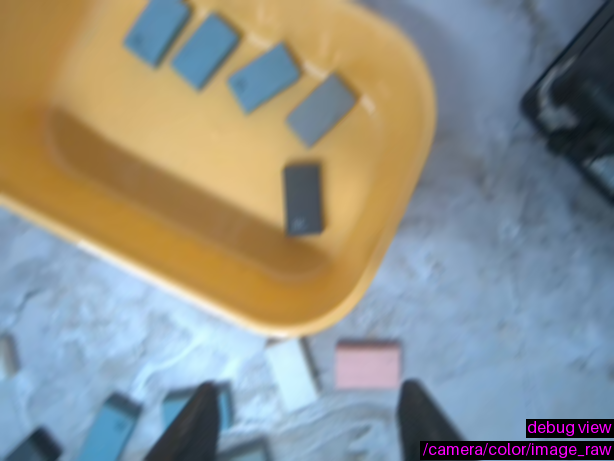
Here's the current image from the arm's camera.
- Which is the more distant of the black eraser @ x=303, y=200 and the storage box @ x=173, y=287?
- The black eraser, it's more distant.
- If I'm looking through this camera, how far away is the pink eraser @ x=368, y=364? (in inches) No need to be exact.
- Roughly 9 in.
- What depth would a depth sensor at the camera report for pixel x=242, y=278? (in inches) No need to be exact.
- Its depth is about 9 in.
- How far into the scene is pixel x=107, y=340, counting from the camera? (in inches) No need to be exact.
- 10 in from the camera.
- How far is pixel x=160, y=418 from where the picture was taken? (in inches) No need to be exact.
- Looks like 10 in.
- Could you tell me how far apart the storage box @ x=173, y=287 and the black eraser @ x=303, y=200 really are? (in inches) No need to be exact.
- Estimated: 4 in.
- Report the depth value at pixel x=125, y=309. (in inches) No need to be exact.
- The camera is 10 in from pixel x=125, y=309.
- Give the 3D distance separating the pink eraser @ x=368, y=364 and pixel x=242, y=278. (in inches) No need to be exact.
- They're about 4 in apart.
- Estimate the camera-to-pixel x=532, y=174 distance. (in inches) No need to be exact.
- It's about 9 in away.
